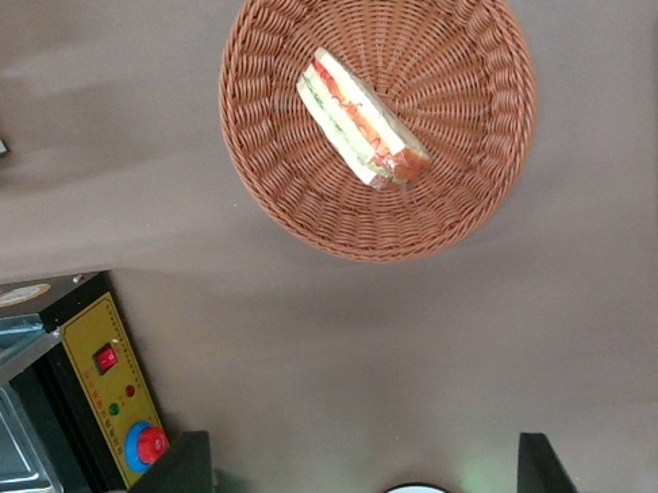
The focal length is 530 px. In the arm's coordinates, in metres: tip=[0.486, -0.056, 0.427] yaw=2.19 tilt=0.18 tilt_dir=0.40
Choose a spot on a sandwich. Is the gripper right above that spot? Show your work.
Sandwich: at (378, 147)
Spot straight below the gripper: (408, 191)
Gap right in the image: about -0.020 m
Gap up in the image: about 0.057 m
Image right, in the arm's axes = (cos(yaw), sin(yaw)) = (cos(2.19), sin(2.19)) = (-0.580, 0.814)
Image up, in the arm's axes = (-sin(yaw), cos(yaw)) = (-0.814, -0.580)
Move = gap right * image right + gap up * image up = -0.020 * (-0.580, 0.814) + 0.057 * (-0.814, -0.580) = (-0.035, -0.049) m
Goal = tip + move = (0.486, -0.056) + (-0.035, -0.049) = (0.451, -0.105) m
Distance to move = sqrt((-0.035)^2 + (-0.049)^2) = 0.060 m
Lined up (within 0.02 m)? 0.060 >= 0.02, so no
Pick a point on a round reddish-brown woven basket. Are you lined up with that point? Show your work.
Round reddish-brown woven basket: at (408, 15)
Spot straight below the gripper: (408, 191)
Gap right in the image: about 0.003 m
Gap up in the image: about 0.168 m
Image right, in the arm's axes = (cos(yaw), sin(yaw)) = (cos(2.19), sin(2.19)) = (-0.580, 0.814)
Image up, in the arm's axes = (-sin(yaw), cos(yaw)) = (-0.814, -0.580)
Move = gap right * image right + gap up * image up = 0.003 * (-0.580, 0.814) + 0.168 * (-0.814, -0.580) = (-0.138, -0.095) m
Goal = tip + move = (0.486, -0.056) + (-0.138, -0.095) = (0.348, -0.151) m
Distance to move = sqrt((-0.138)^2 + (-0.095)^2) = 0.168 m
Lined up (within 0.02 m)? 0.168 >= 0.02, so no
